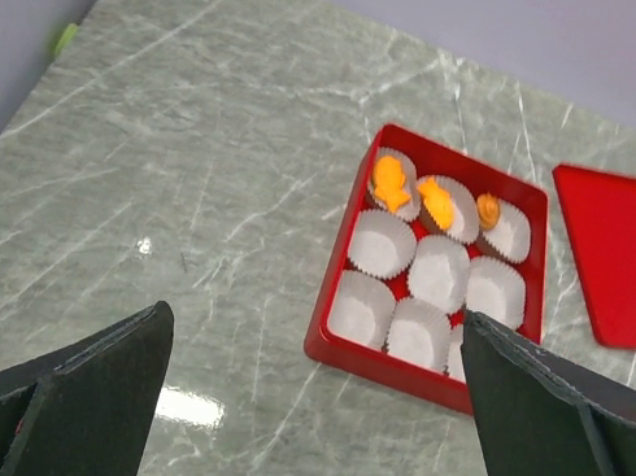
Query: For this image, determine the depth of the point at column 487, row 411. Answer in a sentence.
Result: The z-distance from the camera to the point at column 487, row 411 is 122 millimeters.
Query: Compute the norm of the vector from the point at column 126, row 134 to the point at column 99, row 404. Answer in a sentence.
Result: The point at column 126, row 134 and the point at column 99, row 404 sit about 456 millimeters from each other.
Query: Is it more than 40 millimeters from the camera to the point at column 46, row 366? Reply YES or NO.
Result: YES.
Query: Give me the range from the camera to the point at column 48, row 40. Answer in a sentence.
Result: The distance between the lens and the point at column 48, row 40 is 554 millimeters.
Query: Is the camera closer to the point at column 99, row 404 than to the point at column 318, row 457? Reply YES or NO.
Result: YES.
